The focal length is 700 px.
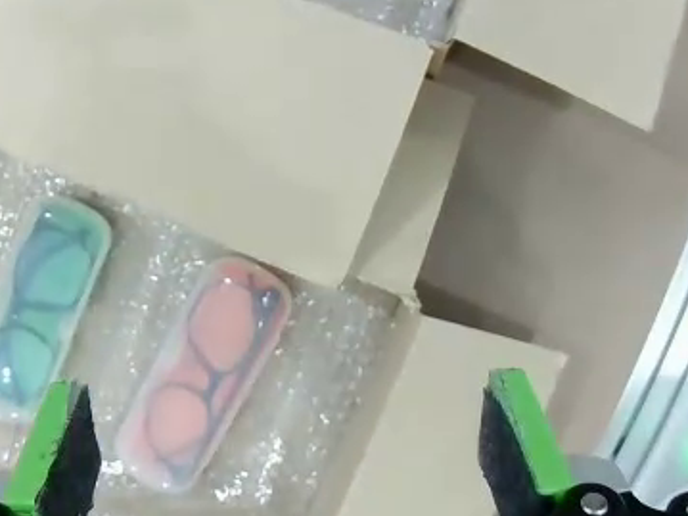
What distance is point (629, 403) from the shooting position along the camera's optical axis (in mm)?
583

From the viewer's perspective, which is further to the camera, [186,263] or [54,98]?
[186,263]

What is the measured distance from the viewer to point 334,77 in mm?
338

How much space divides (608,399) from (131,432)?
32.3 cm

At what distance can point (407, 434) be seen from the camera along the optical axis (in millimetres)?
351

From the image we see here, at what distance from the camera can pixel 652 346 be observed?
57.7cm

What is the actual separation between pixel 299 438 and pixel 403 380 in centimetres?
13.9

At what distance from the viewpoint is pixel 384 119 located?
13.50 inches

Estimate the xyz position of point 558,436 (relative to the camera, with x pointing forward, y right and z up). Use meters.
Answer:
(0.440, 0.144, -0.120)

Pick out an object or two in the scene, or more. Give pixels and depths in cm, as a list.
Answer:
- mint-green case [45, 298]: 44.4 cm

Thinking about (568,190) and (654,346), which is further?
(654,346)

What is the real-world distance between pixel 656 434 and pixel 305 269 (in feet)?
1.375

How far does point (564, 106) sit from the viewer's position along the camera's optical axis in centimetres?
42.1

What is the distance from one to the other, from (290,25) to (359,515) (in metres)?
0.254

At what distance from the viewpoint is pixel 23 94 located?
35.5 centimetres

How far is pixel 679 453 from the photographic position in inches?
22.77

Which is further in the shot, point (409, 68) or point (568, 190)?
point (568, 190)

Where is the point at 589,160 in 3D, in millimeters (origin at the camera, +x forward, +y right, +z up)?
(423, 158, 60)
